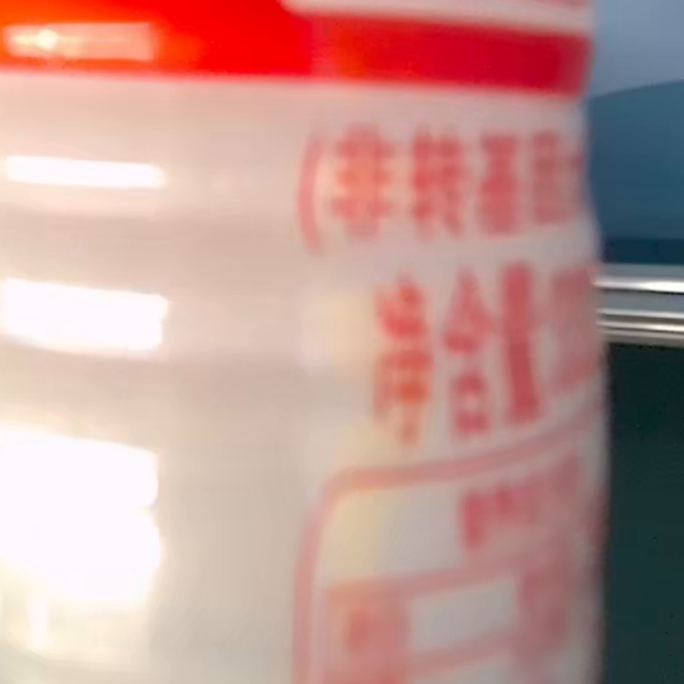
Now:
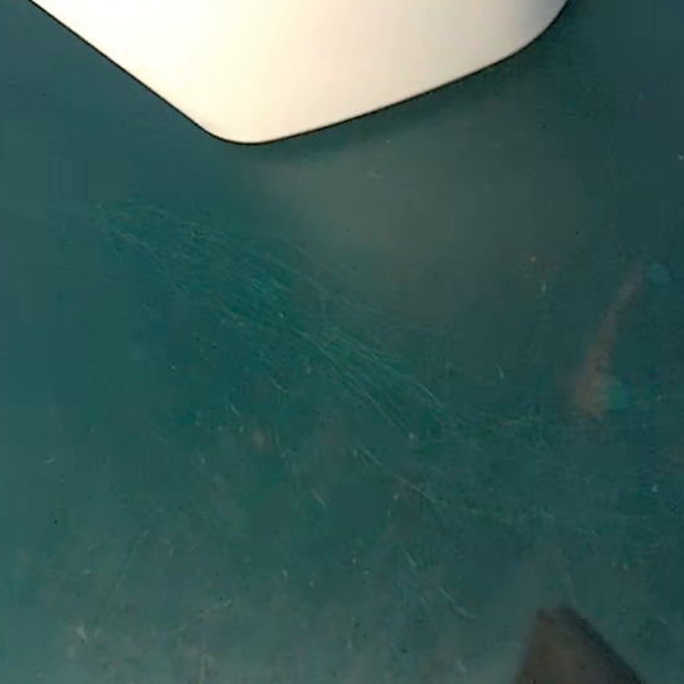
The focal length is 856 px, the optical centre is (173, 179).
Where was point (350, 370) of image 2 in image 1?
out of view
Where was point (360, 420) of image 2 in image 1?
out of view
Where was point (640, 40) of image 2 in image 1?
out of view
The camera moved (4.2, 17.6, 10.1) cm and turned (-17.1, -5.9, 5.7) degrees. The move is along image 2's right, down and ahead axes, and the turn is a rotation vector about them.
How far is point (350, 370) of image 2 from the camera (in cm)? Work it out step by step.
In image 1: out of view, so can't triangulate
Depth ≈ 36.4 cm
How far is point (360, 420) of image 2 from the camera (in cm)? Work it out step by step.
In image 1: out of view, so can't triangulate
Depth ≈ 35.5 cm
